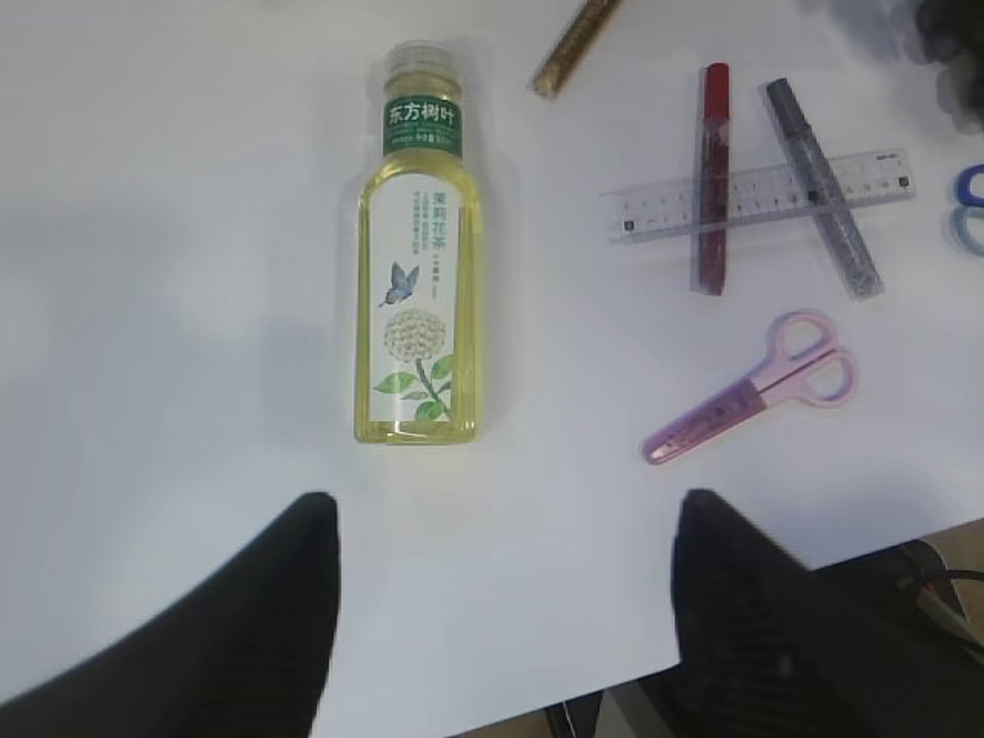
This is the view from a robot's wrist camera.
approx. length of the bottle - 0.201 m
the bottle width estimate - 0.062 m
